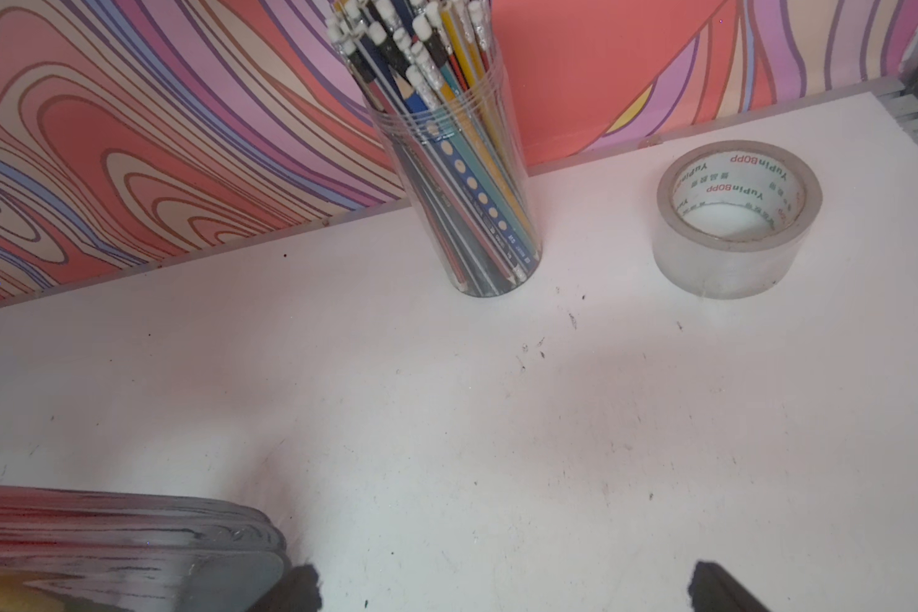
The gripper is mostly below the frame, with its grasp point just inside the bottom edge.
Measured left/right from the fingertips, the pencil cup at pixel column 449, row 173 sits 38 mm left.
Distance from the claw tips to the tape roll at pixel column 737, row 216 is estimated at 326 mm.
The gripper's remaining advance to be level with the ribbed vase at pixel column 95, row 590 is 52 mm.
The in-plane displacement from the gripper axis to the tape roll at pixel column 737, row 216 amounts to 177 mm right and 30 mm up.
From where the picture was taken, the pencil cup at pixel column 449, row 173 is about 253 mm away.
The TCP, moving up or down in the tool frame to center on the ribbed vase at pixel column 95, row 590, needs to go 78 mm down.
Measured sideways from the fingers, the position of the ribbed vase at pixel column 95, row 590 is 178 mm left.
